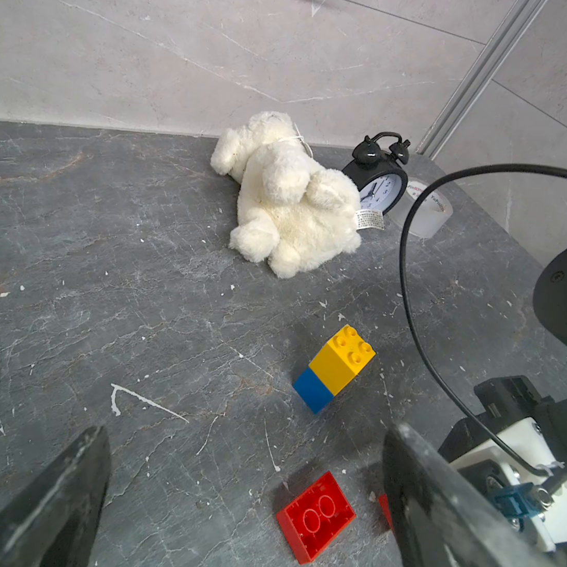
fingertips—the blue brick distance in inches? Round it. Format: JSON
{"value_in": 9}
